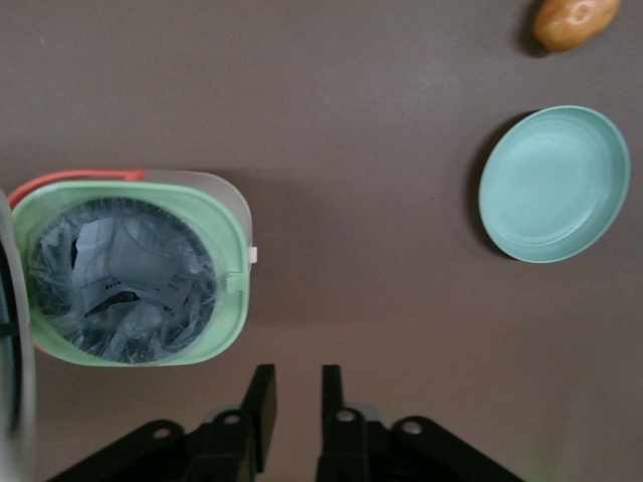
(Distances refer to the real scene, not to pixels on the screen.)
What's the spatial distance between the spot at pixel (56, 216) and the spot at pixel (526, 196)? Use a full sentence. The straight-line distance between the spot at pixel (56, 216) and the spot at pixel (526, 196) is 50.7 cm.
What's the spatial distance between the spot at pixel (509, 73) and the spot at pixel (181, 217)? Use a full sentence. The straight-line distance between the spot at pixel (509, 73) and the spot at pixel (181, 217) is 41.4 cm.
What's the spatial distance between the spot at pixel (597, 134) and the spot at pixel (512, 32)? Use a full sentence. The straight-line distance between the spot at pixel (597, 134) and the spot at pixel (512, 32) is 16.6 cm.
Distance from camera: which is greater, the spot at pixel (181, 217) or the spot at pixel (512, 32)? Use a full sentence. Of the spot at pixel (181, 217) and the spot at pixel (512, 32), the one farther from the camera is the spot at pixel (512, 32).
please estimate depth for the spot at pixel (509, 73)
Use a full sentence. The camera sees the spot at pixel (509, 73) at a depth of 46.1 cm.
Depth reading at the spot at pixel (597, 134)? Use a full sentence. In this image, the depth of the spot at pixel (597, 134) is roughly 47.8 cm.
